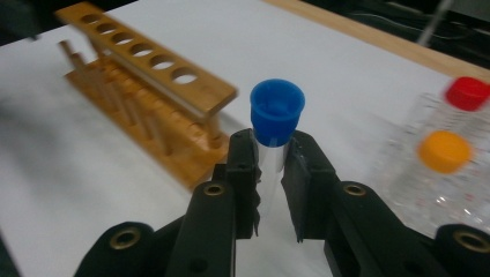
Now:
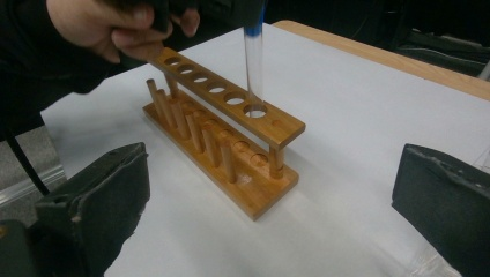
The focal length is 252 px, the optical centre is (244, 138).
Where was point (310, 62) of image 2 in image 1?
[255, 24]
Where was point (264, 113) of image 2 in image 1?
[193, 78]
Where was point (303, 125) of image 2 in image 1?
[234, 90]
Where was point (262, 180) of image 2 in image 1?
[198, 151]
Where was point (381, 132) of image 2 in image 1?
[322, 96]
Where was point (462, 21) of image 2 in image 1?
out of view
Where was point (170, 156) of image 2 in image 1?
[99, 130]
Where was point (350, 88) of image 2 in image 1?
[295, 51]
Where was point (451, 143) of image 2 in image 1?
[383, 105]
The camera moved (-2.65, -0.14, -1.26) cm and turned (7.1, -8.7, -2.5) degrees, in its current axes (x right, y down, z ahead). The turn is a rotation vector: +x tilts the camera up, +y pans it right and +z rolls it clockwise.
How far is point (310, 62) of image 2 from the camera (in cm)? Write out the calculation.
Same point in image 1: (255, 24)
Lens distortion: small
Corrected for the turn = (255, 24) rotated by (-7.1, 8.7, 2.5) degrees = (297, 59)
Disparity in x = 297 - 310 = -13 px
Pixels from centre = 297 - 244 = 53 px
Depth = (focal length · move right - pixels from centre · move ahead) / disparity = (252 · (-2.65) - 53 · (-1.26)) / (-13) = (-667.8 - (-66.78)) / (-13) = -601.02 / (-13) = 46.2 cm
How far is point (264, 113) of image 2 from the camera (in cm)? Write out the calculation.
Same point in image 1: (193, 78)
Lens distortion: small
Corrected for the turn = (193, 78) rotated by (-7.1, 8.7, 2.5) degrees = (235, 110)
Disparity in x = 235 - 264 = -29 px
Pixels from centre = 235 - 244 = -9 px
Depth = (focal length · move right - pixels from centre · move ahead) / disparity = (252 · (-2.65) - (-9) · (-1.26)) / (-29) = (-667.8 - 11.34) / (-29) = -679.14 / (-29) = 23.4 cm
